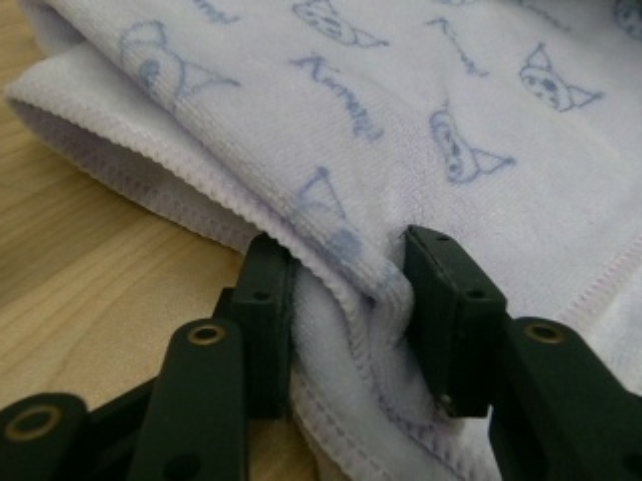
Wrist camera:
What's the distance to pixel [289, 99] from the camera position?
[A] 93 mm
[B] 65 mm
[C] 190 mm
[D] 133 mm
A
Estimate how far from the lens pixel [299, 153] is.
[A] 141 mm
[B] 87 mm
B
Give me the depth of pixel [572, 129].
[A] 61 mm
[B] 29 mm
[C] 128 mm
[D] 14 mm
C
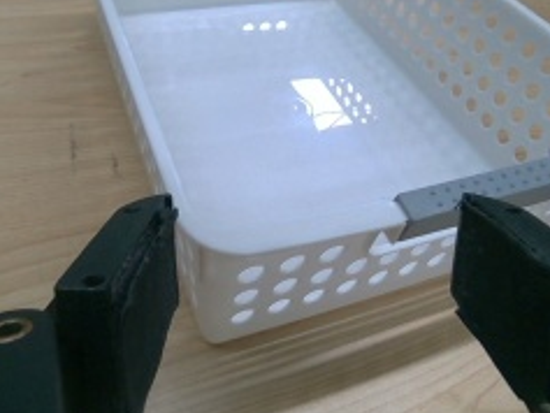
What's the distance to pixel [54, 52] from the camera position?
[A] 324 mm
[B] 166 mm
A
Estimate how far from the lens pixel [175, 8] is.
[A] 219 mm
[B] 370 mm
B
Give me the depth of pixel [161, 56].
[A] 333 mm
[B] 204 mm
A
